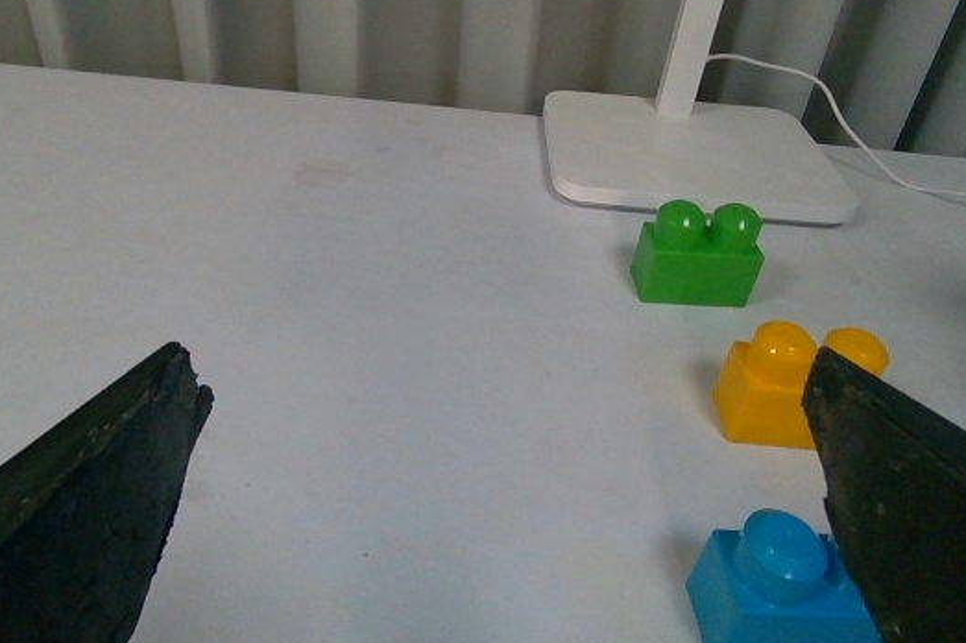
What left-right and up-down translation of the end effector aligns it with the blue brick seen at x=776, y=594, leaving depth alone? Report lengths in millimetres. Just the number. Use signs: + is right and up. [104, -147]
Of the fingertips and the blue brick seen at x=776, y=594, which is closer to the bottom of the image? the blue brick seen at x=776, y=594
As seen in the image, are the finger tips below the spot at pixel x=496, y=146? yes
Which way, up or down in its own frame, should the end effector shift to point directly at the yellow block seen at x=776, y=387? down
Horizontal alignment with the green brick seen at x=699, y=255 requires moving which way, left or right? right
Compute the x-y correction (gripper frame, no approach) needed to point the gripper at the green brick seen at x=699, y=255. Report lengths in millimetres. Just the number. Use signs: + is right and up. [143, -143]
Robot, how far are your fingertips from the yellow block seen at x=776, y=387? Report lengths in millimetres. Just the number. 269
